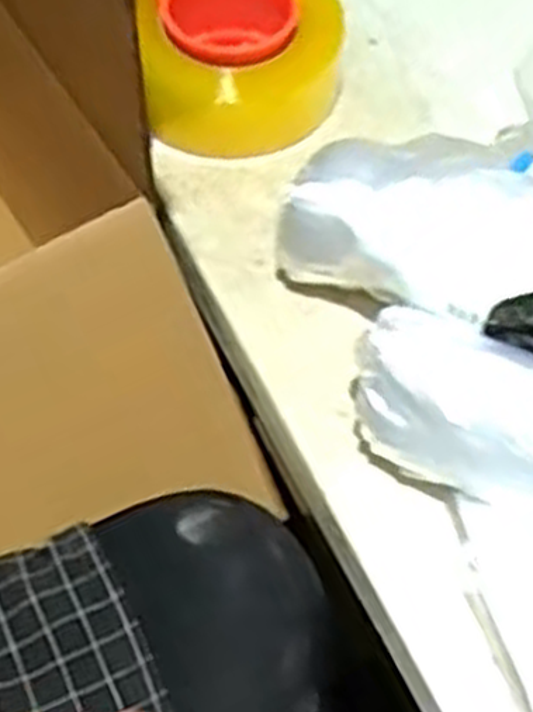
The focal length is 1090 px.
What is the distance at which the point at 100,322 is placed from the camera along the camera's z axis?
0.557 meters

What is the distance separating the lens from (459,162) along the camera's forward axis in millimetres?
534

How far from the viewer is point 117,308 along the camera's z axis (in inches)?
21.87

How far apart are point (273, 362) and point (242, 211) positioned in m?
0.103

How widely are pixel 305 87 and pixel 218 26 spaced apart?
0.065m

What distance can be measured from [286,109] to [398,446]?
23.6 cm

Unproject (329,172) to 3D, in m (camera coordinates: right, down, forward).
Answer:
(0.032, -0.093, 0.551)

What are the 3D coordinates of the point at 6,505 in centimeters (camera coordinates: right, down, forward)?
(-13.6, 7.8, 57.9)

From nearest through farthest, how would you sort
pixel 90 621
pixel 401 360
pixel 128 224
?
1. pixel 90 621
2. pixel 401 360
3. pixel 128 224

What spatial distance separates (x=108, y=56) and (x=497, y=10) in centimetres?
32.2

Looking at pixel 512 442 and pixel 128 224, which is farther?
pixel 128 224

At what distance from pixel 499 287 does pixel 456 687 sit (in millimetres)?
185

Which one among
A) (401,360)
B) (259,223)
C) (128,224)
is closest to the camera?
(401,360)

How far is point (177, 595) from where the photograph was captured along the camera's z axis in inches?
17.72

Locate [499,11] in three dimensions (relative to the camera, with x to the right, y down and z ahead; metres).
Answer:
(0.152, -0.223, 0.704)

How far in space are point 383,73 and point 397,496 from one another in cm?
29.2

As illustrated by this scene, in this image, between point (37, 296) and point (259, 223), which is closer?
point (37, 296)

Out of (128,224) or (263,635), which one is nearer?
(263,635)

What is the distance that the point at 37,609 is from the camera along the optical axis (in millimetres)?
445

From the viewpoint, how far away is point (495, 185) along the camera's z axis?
0.526m

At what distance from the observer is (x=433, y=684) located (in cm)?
46.9

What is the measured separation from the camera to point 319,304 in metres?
0.585

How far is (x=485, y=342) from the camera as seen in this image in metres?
0.508
